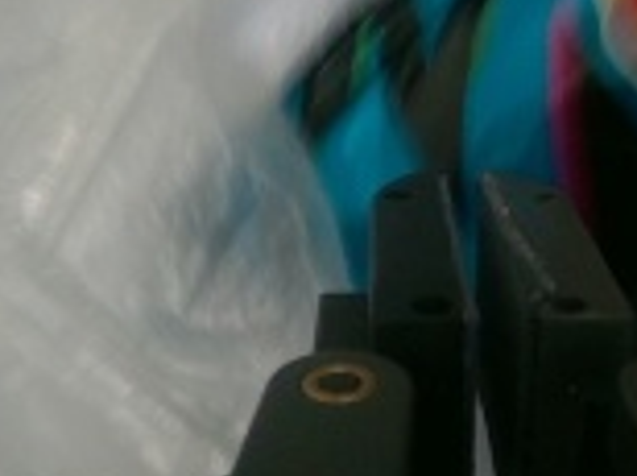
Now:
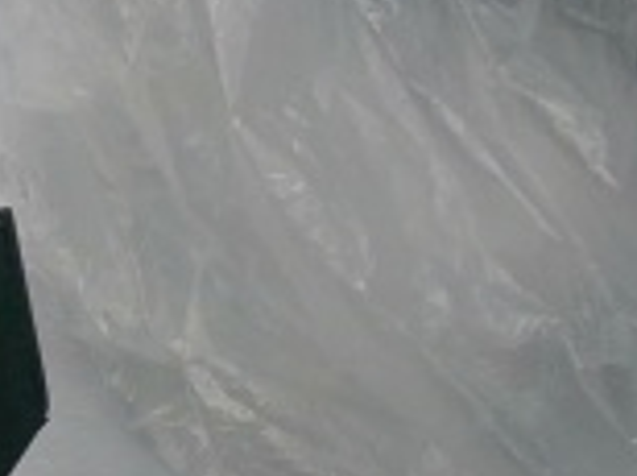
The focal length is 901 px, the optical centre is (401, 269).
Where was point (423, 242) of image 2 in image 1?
out of view
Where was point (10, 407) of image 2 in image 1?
on the gripper
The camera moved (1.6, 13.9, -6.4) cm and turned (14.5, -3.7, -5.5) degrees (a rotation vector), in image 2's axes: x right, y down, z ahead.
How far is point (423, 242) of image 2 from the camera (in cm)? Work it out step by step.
In image 1: out of view, so can't triangulate
Depth ≈ 16.7 cm
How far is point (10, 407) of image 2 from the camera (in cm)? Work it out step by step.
In image 1: it moves with the camera, so can't triangulate
Depth ≈ 9.2 cm
